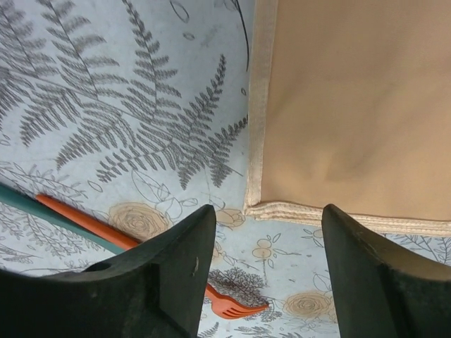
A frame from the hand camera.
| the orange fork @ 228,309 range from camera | 22 cm. |
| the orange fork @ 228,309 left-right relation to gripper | Left. |
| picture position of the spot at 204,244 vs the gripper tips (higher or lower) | Lower. |
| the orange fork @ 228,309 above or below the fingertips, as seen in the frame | Below. |
